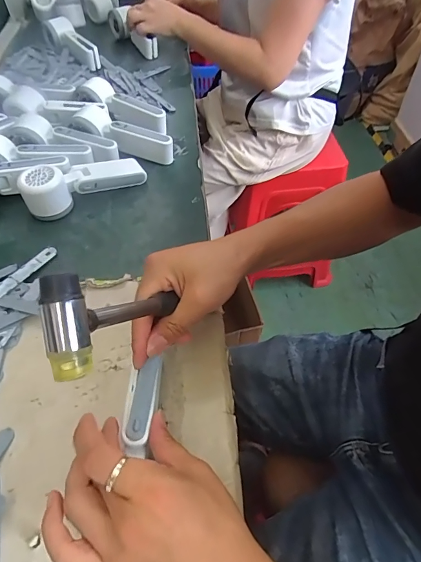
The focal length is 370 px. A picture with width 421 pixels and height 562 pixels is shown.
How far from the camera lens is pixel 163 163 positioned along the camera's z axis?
1.862 feet

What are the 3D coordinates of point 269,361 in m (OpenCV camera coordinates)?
(0.091, 0.124, 0.569)

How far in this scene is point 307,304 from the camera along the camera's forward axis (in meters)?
1.269

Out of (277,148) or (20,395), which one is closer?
(20,395)

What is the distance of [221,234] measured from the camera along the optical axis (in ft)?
3.690

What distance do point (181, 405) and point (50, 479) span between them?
0.125 metres

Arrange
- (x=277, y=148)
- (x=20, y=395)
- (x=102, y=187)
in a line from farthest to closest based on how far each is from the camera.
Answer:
(x=277, y=148) > (x=102, y=187) > (x=20, y=395)

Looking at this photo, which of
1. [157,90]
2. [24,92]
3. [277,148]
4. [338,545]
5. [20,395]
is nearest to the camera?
[20,395]

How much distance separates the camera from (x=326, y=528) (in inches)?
16.62

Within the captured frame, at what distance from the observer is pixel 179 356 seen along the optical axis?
1.253 feet

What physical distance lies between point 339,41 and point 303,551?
0.870 m

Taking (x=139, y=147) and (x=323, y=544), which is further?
(x=139, y=147)

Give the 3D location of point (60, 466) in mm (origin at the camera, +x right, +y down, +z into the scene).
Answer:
(-129, 160, 319)

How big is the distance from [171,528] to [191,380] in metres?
0.154

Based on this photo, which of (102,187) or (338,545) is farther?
(102,187)

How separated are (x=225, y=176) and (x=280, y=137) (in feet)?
0.514

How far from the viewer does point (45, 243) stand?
468 millimetres

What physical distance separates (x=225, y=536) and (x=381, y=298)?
1189mm

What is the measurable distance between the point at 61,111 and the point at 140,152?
14.7 cm

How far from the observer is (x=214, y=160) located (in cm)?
88.4

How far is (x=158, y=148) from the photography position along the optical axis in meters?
0.551

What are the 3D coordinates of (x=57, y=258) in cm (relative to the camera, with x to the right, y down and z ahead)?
(-18.9, -2.7, 45.6)

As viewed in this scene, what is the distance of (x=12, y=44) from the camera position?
79.8 centimetres
